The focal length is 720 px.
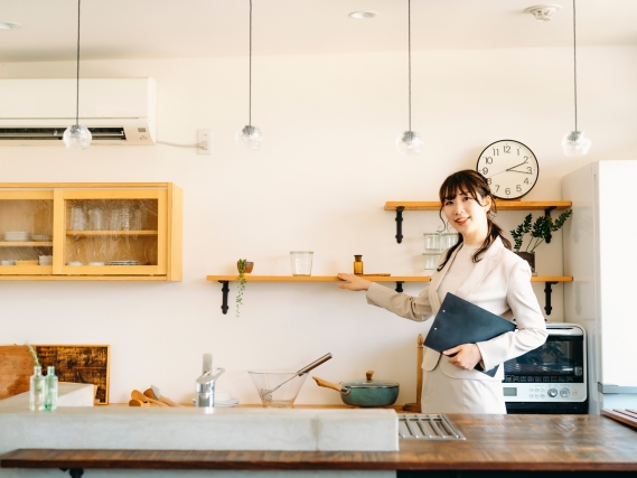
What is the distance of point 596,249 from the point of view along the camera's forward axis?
3.37 metres

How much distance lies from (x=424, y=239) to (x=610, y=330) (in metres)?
1.06

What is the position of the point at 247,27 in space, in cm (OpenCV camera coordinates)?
(-36, -107, 362)

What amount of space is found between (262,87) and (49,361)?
1.94m

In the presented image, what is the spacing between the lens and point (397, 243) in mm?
3959

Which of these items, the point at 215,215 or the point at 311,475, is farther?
the point at 215,215

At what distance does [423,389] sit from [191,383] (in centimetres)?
161

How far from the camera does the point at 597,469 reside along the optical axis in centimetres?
183

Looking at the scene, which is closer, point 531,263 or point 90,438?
point 90,438

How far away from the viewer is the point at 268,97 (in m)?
4.06

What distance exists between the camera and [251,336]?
3986 mm

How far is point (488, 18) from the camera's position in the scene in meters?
3.53

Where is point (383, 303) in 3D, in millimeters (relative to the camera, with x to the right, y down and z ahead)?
(287, 287, 3179)

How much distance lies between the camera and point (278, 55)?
4.06 meters

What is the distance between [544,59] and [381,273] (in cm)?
150

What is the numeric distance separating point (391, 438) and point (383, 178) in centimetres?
224

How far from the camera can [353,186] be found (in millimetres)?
3991

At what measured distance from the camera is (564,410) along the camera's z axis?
3506 millimetres

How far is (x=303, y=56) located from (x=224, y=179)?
0.83 m

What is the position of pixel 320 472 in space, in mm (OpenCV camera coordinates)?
(6, 615, 1886)

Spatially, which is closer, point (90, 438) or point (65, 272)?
point (90, 438)
